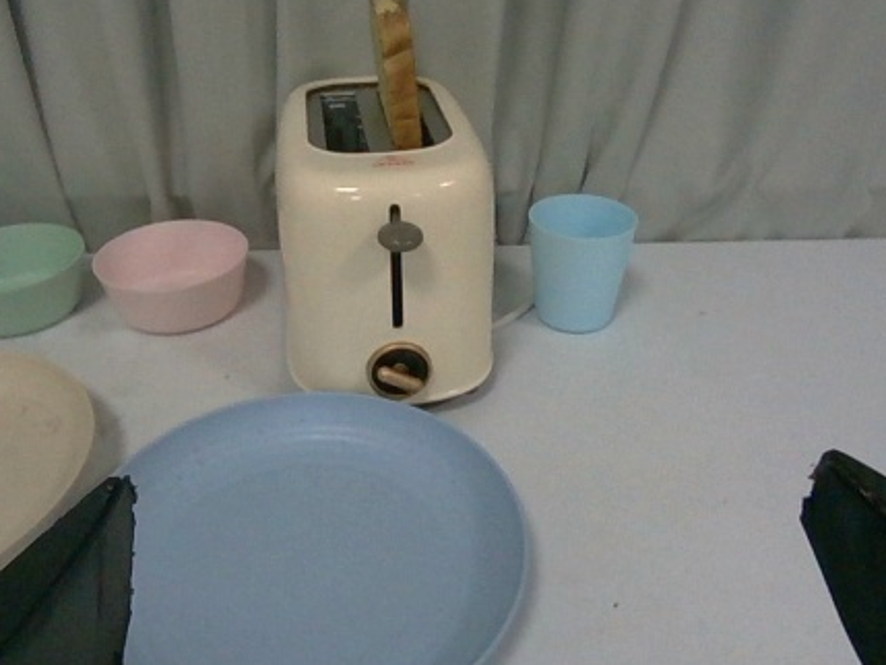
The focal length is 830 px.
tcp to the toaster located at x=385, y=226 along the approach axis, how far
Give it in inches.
13.3 inches.
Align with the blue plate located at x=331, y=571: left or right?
Left.
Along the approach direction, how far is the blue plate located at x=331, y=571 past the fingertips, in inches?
8.4 inches.
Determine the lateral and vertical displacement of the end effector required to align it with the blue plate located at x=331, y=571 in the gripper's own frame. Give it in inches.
Left: 1.1 inches and down: 10.1 inches.
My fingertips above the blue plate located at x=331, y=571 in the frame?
Yes.
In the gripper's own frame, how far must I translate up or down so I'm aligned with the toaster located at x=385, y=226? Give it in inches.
Down: 4.9 inches.
